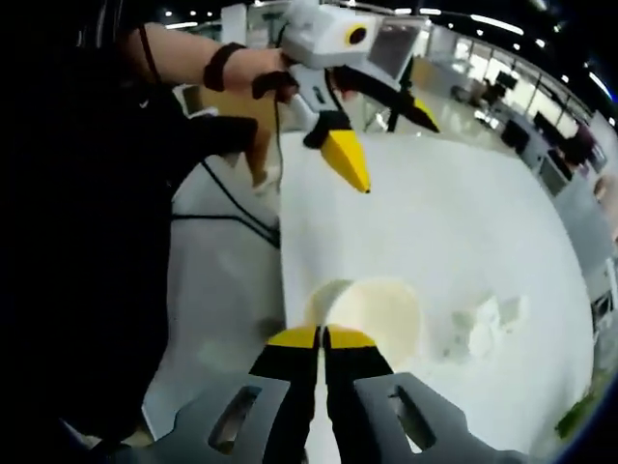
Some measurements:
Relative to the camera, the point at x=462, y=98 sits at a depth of 296.3 cm.
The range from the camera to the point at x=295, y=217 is 35.8 cm.
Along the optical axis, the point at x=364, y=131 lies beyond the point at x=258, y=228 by 23.8 cm.
